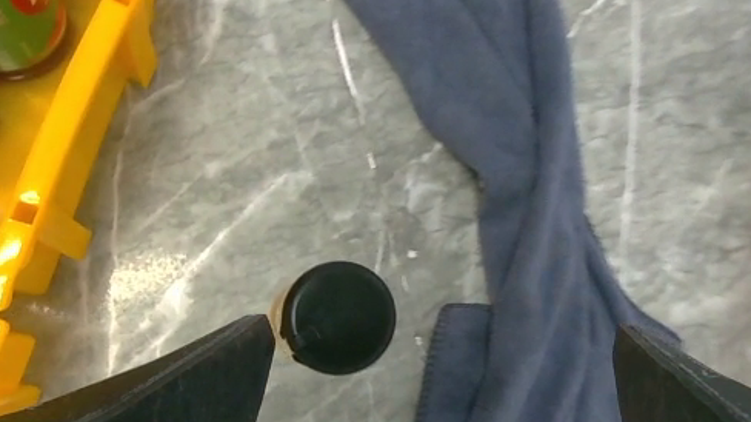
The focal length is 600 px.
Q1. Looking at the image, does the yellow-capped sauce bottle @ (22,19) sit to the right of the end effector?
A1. Nope

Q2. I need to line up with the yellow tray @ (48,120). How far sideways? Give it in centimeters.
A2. 14.2 cm left

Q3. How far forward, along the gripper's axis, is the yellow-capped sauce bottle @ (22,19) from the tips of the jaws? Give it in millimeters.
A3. About 138 mm

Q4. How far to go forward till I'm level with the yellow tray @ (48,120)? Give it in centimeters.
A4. About 8.9 cm

